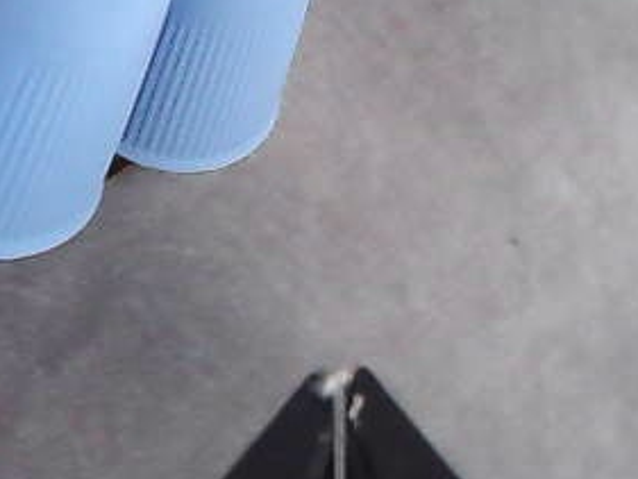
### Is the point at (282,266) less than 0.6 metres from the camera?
Yes.

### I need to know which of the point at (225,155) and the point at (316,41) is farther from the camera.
The point at (316,41).

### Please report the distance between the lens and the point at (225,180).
Around 0.439 metres.

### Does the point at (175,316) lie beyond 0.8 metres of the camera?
No.

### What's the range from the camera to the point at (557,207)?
Around 0.541 metres.

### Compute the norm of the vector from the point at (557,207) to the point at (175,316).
Around 0.237 metres.

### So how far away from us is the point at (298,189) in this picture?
Around 0.456 metres.

